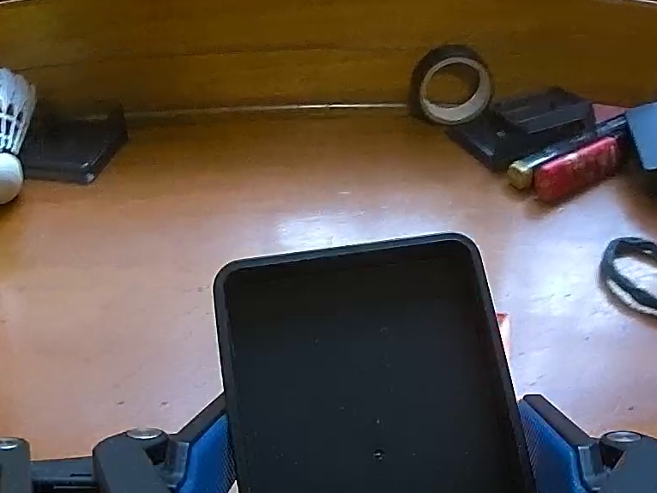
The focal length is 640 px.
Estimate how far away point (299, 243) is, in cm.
29.9
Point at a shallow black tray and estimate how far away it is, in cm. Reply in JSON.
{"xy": [371, 404], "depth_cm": 12.7}
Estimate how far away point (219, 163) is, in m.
0.346
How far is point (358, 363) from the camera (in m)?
0.131
